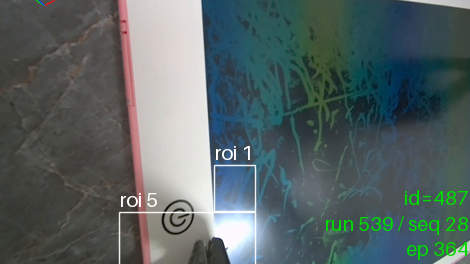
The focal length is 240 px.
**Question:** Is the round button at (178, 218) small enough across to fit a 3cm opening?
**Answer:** Yep.

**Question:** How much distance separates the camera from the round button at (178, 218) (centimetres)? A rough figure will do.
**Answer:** The round button at (178, 218) has a depth from the camera of 9cm.

